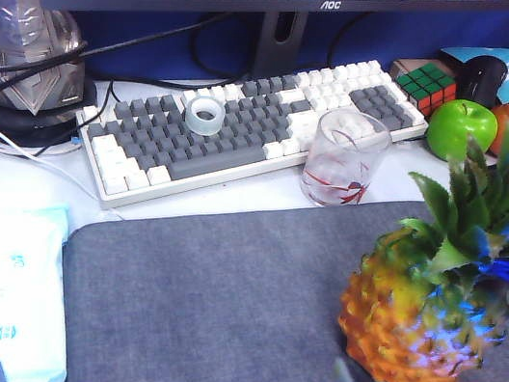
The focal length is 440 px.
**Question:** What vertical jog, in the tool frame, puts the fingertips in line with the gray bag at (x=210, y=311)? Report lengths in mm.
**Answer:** 191 mm down

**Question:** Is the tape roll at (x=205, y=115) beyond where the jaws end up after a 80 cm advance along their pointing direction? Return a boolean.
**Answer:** False

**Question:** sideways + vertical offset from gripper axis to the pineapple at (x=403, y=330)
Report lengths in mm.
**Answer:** 136 mm right; 144 mm down

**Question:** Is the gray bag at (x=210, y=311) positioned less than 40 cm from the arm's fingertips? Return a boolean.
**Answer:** True

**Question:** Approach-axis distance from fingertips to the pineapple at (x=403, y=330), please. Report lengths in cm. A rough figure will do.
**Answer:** Around 14 cm

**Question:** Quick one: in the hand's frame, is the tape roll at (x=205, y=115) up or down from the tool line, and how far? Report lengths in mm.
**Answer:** 101 mm down

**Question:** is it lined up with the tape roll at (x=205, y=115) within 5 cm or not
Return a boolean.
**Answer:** False

